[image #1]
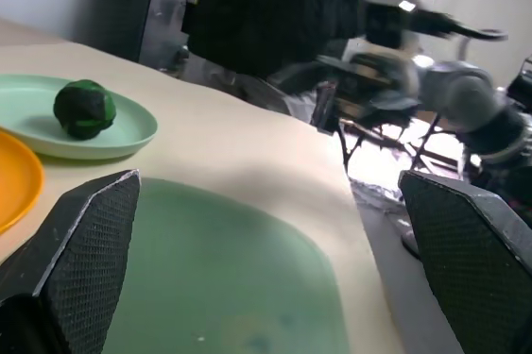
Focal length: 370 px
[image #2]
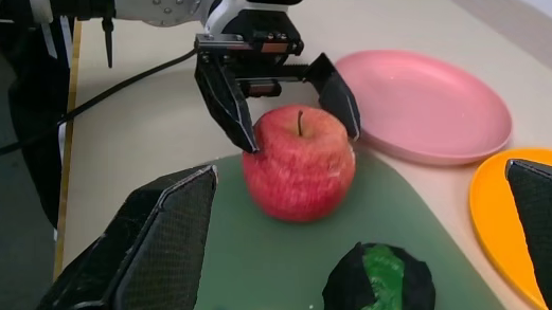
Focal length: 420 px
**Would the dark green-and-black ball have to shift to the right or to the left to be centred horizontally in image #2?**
Left.

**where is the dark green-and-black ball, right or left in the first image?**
Left.

